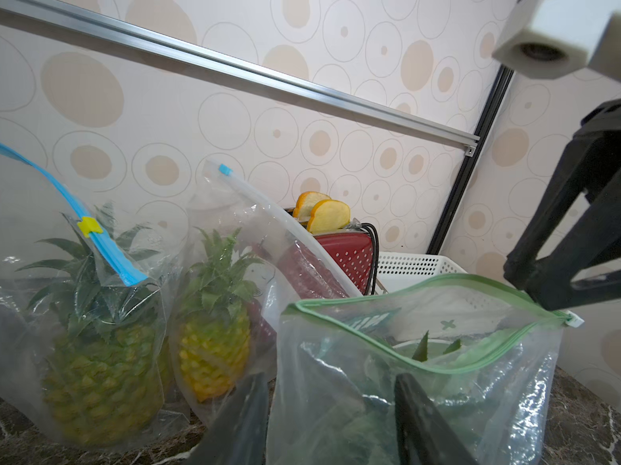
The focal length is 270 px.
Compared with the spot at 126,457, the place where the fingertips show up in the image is higher.
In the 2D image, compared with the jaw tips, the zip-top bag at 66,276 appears higher.
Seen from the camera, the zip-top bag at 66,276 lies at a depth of 23.2 cm.
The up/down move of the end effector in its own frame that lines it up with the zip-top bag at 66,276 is 4.5 cm down.
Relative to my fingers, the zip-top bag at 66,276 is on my left.
